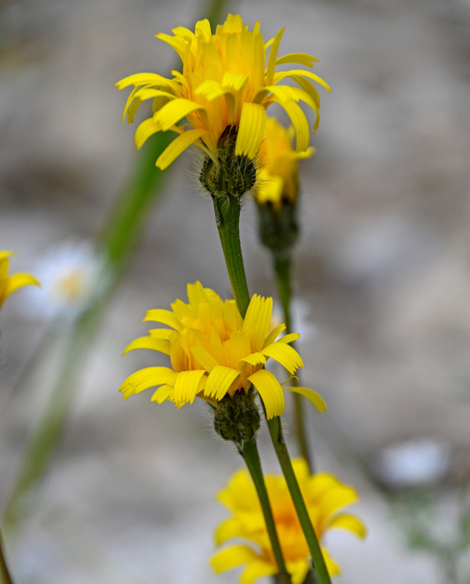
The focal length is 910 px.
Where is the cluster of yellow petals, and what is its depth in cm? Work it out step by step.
Pixel: (223, 89)
Edge pixels: (127, 103), (321, 79)
Apparent span = sqrt((321 - 127)**2 + (103 - 79)**2) = 195 px
Real span ~ 3.0 cm
Distance = focal length * real span / apparent span = 910 * 3.0 / 195 = 14.0 cm
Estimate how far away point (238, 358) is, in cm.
14.3
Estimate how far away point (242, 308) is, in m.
0.145
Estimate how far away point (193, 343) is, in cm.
14.4
